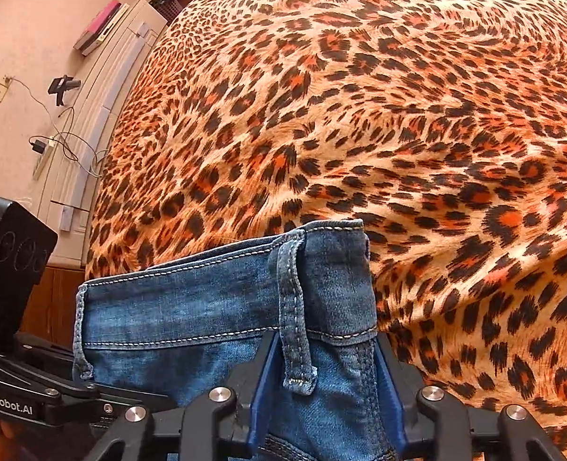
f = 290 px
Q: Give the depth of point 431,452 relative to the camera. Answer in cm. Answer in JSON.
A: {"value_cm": 4.3}
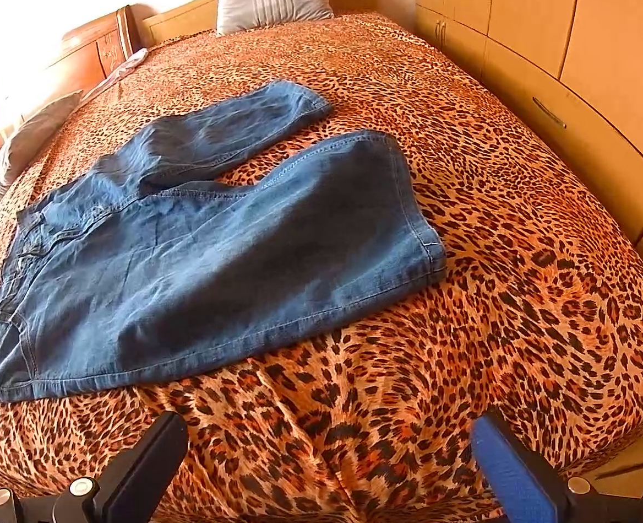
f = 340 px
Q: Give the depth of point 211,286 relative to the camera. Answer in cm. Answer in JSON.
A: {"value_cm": 27.6}
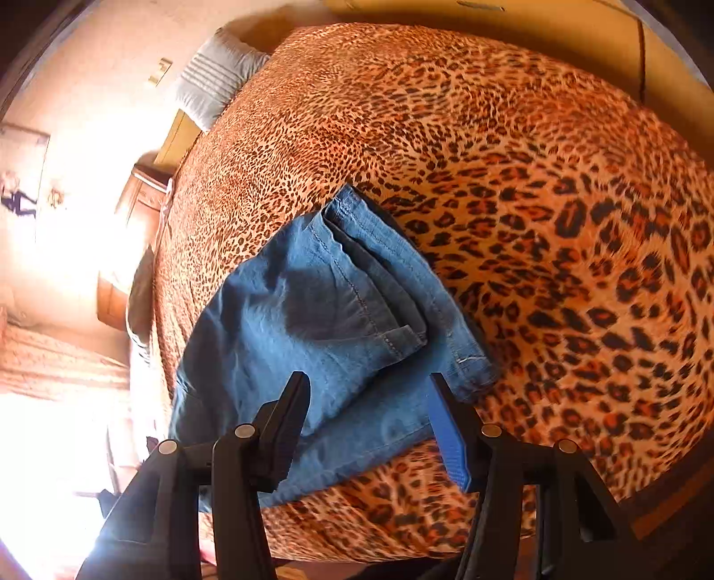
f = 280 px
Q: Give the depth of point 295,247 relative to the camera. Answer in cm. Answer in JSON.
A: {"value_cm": 28.1}
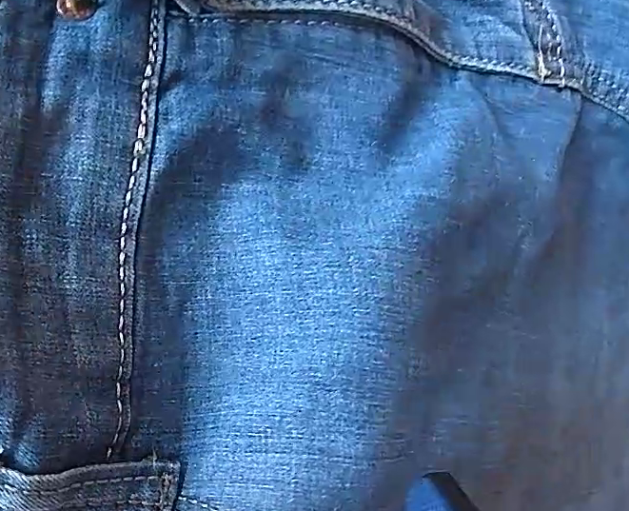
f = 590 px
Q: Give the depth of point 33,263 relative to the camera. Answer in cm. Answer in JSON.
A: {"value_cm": 12.2}
